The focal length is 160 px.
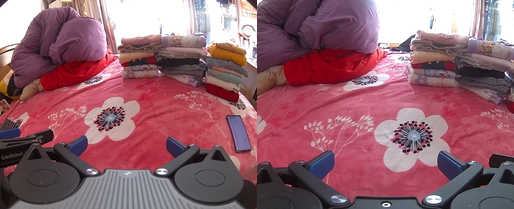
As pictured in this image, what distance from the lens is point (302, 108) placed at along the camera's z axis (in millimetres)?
511

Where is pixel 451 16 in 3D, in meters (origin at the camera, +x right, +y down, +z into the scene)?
(1.409, -1.921, 2.887)

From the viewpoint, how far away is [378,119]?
47.6 cm

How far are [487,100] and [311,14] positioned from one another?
2.958ft

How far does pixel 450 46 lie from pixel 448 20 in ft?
10.114

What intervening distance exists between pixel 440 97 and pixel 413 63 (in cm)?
16.7

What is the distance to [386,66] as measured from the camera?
2.918 feet

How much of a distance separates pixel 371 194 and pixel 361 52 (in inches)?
25.97

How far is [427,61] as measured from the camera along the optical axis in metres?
0.620

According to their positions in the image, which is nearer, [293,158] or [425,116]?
[293,158]

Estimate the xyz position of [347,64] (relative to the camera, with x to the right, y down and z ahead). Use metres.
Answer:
(-0.175, -0.185, 0.710)

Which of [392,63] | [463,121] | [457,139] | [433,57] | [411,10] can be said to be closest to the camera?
[457,139]

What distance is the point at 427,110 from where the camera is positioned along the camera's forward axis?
51.3 cm

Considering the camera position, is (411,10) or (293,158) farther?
(411,10)

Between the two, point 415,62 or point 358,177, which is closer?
point 358,177

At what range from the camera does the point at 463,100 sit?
57.4 centimetres

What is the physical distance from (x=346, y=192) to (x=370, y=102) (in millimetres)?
332

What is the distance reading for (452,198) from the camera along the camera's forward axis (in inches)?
2.36

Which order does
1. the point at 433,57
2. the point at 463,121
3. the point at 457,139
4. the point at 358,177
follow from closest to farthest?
the point at 358,177 → the point at 457,139 → the point at 463,121 → the point at 433,57

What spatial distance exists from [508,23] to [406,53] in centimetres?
155.3

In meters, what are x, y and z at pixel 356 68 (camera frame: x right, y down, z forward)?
(-0.134, -0.167, 0.730)

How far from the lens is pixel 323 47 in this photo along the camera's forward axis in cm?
70.0

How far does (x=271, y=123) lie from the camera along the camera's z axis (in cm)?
43.2
